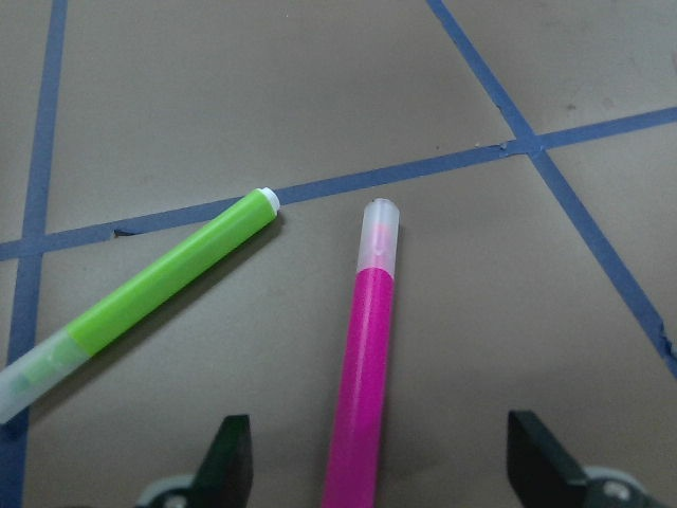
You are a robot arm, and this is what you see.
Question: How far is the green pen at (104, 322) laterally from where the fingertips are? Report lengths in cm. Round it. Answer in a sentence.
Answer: With respect to the gripper tips, the lateral displacement of the green pen at (104, 322) is 10 centimeters to the left.

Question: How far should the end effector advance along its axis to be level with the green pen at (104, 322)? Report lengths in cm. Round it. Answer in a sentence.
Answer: Moving straight along its axis, the tool tip reaches the level of the green pen at (104, 322) after 3 centimeters.

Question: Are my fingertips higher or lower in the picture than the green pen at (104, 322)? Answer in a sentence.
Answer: The fingertips are lower in the picture.

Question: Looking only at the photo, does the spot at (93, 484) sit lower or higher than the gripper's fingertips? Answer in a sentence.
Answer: In the photo, the spot at (93, 484) appears lower than the gripper's fingertips.

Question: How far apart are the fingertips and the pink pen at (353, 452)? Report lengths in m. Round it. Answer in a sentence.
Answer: The gap from the gripper tips to the pink pen at (353, 452) is around 0.01 meters.

